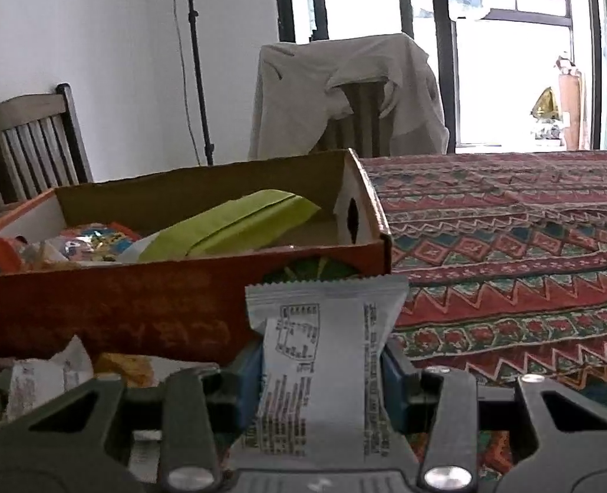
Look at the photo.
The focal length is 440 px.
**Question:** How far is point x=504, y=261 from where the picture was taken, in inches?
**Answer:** It's about 12.5 inches away.

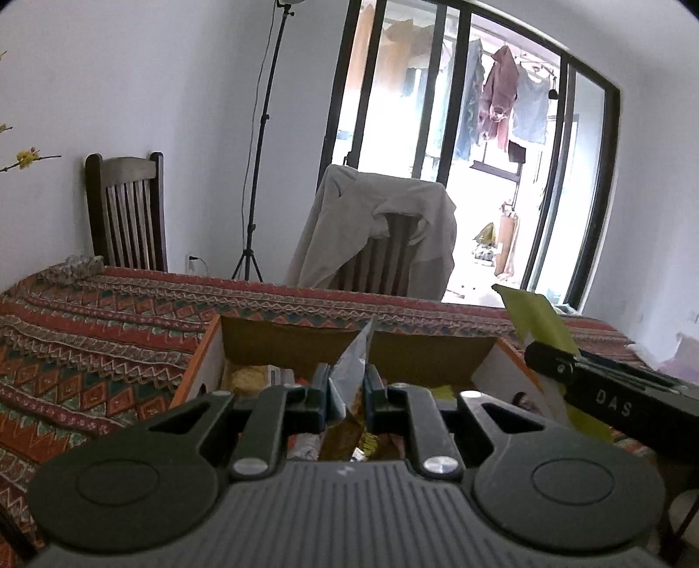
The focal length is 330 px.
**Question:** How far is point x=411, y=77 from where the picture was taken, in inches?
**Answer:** It's about 71.2 inches away.

